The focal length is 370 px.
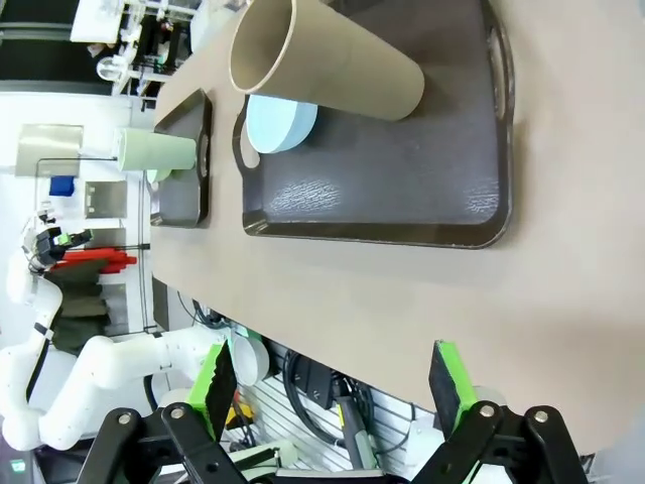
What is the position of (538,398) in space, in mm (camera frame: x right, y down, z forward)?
(175, 120, 245)

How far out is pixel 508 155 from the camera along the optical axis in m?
0.249

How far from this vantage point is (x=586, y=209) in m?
0.215

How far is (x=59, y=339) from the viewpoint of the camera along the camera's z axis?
10.357 feet

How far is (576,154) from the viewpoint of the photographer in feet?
0.708

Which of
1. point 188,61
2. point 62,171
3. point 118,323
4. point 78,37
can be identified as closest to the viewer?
point 188,61

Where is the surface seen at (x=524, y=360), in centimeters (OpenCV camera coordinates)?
(16.3, 8.8, 25.6)

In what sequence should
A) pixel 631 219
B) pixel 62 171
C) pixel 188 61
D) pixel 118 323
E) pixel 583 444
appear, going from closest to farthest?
pixel 631 219, pixel 583 444, pixel 188 61, pixel 62 171, pixel 118 323

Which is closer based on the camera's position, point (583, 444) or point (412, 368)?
point (583, 444)

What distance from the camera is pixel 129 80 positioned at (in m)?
2.832

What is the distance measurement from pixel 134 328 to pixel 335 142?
4.405m

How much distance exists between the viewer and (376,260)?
14.73 inches

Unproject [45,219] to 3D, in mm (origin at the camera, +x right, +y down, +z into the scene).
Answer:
(-754, -88, 784)

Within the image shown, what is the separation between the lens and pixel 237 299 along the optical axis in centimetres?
61.7

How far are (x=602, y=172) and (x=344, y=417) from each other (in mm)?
522

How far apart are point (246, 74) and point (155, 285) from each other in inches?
168.09

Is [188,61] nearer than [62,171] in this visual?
Yes

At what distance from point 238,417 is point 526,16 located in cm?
98.9

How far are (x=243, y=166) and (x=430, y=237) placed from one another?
0.334 m

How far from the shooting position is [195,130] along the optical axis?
0.737 meters

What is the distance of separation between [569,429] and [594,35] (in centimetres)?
31.0

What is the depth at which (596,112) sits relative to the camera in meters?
0.199

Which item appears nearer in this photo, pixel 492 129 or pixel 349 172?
pixel 492 129
